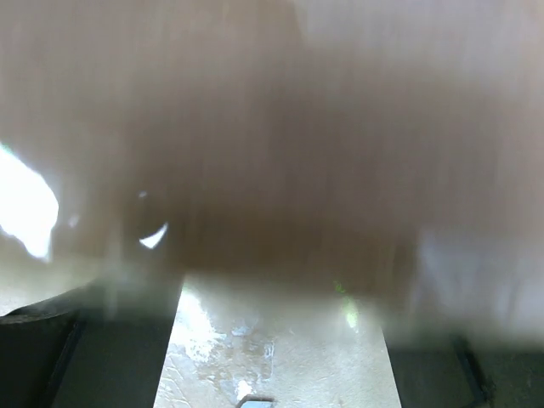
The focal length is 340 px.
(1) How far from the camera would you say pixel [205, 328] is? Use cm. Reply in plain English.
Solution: Pixel [205, 328] has a depth from the camera of 21.0 cm.
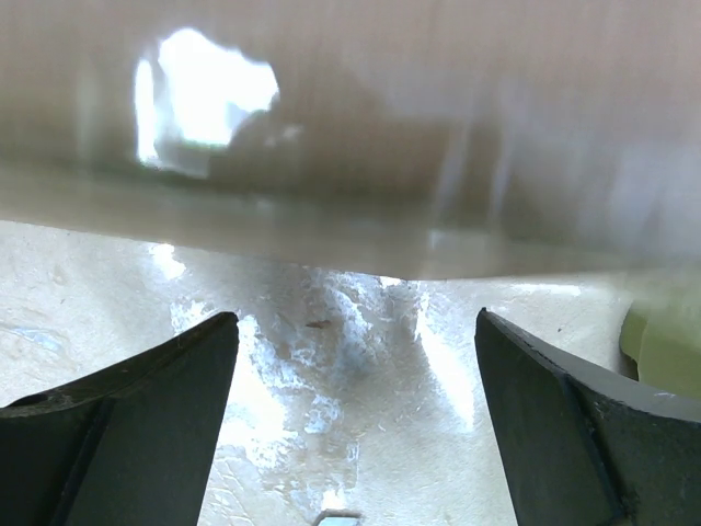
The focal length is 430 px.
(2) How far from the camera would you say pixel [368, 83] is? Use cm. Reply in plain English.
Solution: Pixel [368, 83] has a depth from the camera of 20.9 cm.
